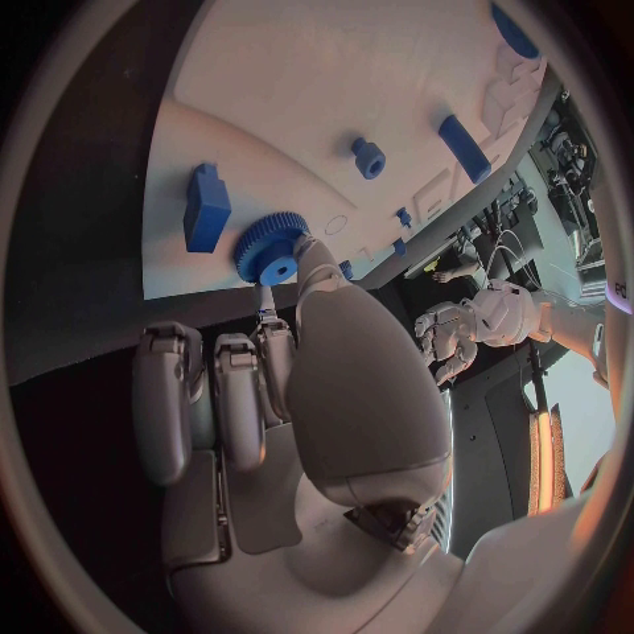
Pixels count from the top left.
- Determine the distance from pixel column 221, row 270 to the blue block near column 205, row 205.
- ~8.4 centimetres.
- How much distance lies between pixel column 163, row 248 and pixel column 243, row 268, point to point?
- ~5.4 centimetres.
- Which is farther from the spot the photo was taken from, the blue block near column 205, row 205 or pixel column 163, row 248?
- Pixel column 163, row 248.
- From pixel column 390, row 153, how far is pixel column 289, row 293?
- ~20.7 centimetres.
- Which sits closer to the camera, pixel column 390, row 153 or pixel column 322, row 227, in this frame?
- Pixel column 390, row 153.
- how far away is pixel column 387, row 211 from pixel column 322, row 227
- ~8.6 centimetres.
- What depth does the camera see pixel column 387, row 211 at?
- ~17.7 centimetres.
